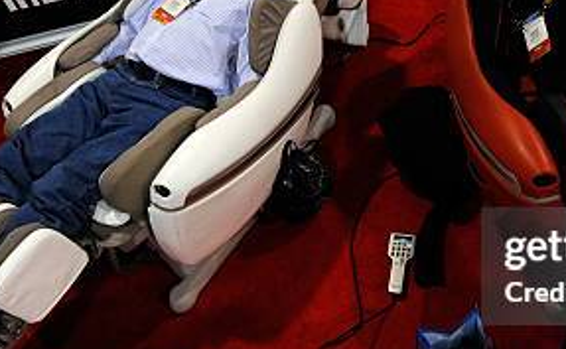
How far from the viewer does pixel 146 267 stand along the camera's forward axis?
233 centimetres

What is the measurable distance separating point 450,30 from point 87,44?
4.14ft

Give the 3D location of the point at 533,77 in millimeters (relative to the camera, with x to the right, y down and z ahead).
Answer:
(884, -341, 2030)

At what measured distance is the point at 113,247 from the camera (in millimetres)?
1934

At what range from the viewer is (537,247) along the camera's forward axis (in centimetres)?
180

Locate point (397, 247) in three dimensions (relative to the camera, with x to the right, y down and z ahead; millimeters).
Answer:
(405, 254, 2104)

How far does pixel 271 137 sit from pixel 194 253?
16.2 inches

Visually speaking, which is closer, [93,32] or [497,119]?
[497,119]

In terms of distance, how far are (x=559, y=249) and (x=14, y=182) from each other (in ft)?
5.32

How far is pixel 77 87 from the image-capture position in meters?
2.12

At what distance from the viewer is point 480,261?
81.7 inches

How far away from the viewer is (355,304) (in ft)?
6.80

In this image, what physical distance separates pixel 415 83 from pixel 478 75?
34.5 inches

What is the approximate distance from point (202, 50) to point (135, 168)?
0.54 metres

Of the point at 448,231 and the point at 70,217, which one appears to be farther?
the point at 448,231

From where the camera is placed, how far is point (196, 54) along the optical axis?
2088 millimetres

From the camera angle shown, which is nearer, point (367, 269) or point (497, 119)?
point (497, 119)

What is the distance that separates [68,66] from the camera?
2186 mm

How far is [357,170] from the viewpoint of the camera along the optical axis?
2445mm

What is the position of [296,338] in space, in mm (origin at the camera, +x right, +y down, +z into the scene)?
(55, 536, 2048)

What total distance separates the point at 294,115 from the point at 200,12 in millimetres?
503
